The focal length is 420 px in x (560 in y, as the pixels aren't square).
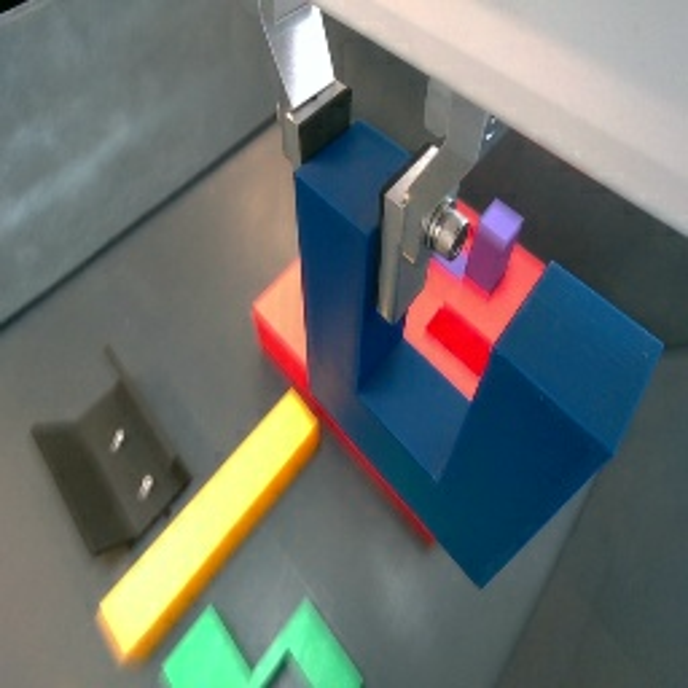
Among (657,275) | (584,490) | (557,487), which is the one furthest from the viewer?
(657,275)

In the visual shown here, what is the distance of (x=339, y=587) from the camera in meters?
0.352

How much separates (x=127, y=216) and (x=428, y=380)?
476 mm

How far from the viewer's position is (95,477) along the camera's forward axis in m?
0.382

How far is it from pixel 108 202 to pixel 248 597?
1.298ft

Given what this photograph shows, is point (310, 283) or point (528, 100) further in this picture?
point (310, 283)

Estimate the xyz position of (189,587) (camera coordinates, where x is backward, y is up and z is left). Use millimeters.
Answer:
(-326, -143, 115)

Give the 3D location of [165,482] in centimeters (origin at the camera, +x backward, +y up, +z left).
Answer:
(-38.7, -9.6, 15.8)

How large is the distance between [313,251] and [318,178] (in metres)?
0.024

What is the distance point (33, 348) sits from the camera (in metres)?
0.458

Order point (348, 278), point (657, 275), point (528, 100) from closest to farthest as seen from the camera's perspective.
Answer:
point (528, 100) < point (348, 278) < point (657, 275)

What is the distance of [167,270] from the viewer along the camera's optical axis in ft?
1.649

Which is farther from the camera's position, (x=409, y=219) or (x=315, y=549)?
(x=315, y=549)

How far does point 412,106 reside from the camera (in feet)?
1.786

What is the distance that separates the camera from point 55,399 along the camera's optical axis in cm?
43.1

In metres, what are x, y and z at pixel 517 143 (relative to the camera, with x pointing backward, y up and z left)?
(-0.464, 0.167, -0.202)

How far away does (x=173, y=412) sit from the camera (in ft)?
1.385

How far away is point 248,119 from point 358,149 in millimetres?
517

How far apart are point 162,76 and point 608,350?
1.927 ft

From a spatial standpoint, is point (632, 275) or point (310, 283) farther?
point (632, 275)

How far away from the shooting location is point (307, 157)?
13.9 cm

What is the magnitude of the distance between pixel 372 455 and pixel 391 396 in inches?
1.22

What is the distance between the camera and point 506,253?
1.272 feet
